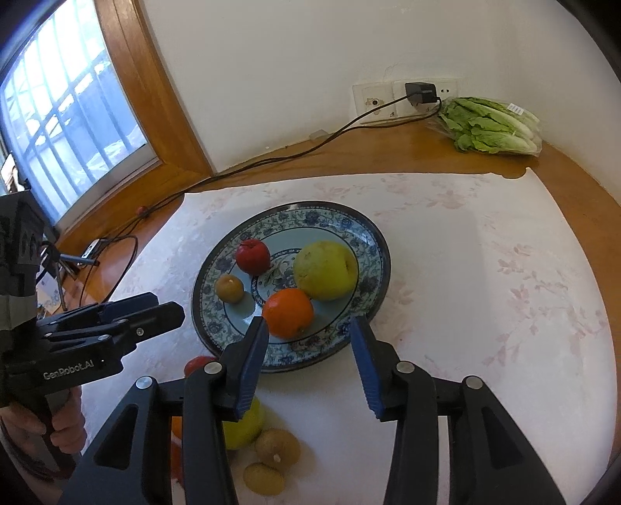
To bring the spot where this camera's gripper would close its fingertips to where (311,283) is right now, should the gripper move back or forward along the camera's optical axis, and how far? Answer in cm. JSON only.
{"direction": "forward", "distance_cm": 2.9}

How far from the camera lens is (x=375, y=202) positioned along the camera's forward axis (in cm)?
25.5

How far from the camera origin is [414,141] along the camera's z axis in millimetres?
348

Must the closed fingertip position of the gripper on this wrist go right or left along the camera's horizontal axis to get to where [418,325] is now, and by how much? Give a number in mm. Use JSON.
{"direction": "right", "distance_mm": 76}

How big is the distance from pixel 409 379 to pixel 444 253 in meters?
0.149

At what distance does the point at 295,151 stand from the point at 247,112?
0.434 ft

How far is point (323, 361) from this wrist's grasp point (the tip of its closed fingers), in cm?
4.3

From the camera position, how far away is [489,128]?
0.262 meters

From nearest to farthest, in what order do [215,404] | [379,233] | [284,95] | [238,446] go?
1. [215,404]
2. [238,446]
3. [379,233]
4. [284,95]

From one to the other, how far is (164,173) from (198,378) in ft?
1.690

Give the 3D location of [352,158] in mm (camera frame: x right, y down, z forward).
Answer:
(70, -164, 354)

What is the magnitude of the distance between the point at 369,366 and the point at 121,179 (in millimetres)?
747

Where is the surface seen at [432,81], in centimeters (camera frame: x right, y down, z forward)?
(27.7, -40.6, 37.1)

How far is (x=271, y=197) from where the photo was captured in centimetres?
32.7

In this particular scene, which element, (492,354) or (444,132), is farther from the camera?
(444,132)

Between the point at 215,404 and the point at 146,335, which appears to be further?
the point at 146,335

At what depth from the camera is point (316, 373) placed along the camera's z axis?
0.151 m

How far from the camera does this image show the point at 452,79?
0.363 meters

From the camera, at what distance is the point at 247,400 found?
72mm

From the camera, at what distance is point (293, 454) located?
0.336 feet

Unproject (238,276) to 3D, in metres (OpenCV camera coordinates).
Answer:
(-0.069, 0.014, 0.225)

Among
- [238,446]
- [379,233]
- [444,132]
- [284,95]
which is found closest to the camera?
[238,446]

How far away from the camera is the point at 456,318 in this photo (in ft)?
0.475

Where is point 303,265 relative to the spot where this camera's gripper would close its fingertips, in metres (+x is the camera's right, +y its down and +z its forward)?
(-0.005, -0.034, 0.034)

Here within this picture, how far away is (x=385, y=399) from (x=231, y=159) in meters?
0.518

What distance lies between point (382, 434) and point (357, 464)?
0.080 ft

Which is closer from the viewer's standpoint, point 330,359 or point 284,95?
point 330,359
